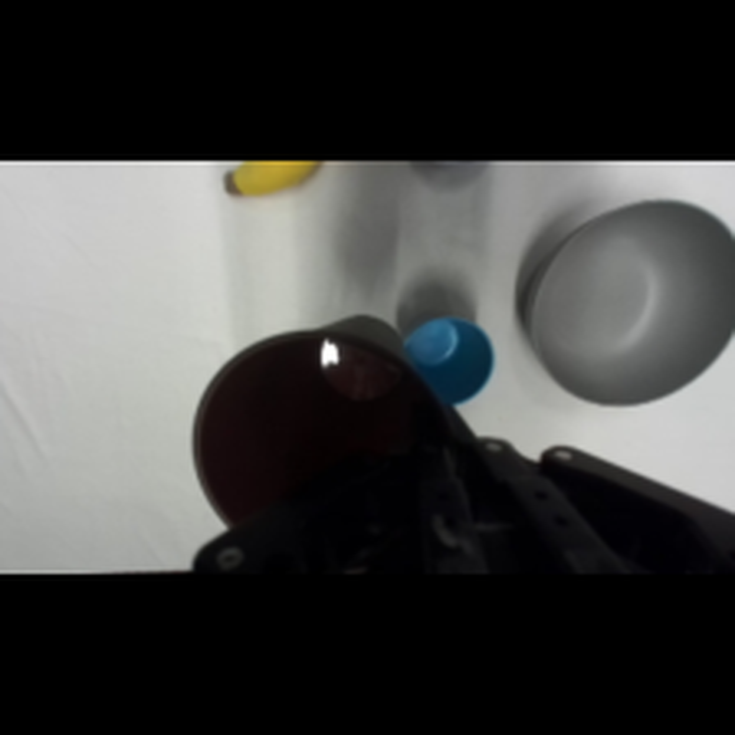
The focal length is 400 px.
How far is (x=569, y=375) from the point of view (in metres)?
0.395

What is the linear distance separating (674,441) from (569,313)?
204 mm

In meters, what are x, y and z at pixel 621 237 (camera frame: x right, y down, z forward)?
(0.236, -0.126, 0.370)

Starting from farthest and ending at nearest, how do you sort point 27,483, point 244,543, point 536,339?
point 27,483, point 536,339, point 244,543

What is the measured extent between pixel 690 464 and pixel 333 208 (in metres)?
0.487

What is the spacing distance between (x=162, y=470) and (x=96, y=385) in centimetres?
12.0

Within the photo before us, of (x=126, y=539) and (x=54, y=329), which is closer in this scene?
(x=54, y=329)

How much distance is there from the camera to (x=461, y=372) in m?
0.387

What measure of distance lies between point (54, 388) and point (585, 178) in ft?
1.909

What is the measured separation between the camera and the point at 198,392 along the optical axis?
43.4 centimetres

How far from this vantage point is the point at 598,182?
0.365m

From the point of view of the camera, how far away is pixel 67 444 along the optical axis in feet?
1.493

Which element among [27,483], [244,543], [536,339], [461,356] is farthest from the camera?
[27,483]

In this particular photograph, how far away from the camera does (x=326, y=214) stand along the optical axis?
1.235 ft

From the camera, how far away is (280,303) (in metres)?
0.403

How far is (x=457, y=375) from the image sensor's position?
1.273 ft

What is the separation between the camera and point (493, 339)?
0.412 metres

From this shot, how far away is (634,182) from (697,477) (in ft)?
1.120

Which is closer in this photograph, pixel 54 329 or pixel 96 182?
pixel 96 182

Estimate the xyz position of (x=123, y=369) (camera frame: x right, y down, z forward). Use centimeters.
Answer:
(-26.4, -0.4, 42.7)

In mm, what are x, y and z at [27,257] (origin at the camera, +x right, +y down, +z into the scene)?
(-337, -114, 392)

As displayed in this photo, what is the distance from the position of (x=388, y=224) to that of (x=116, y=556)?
52.1 centimetres
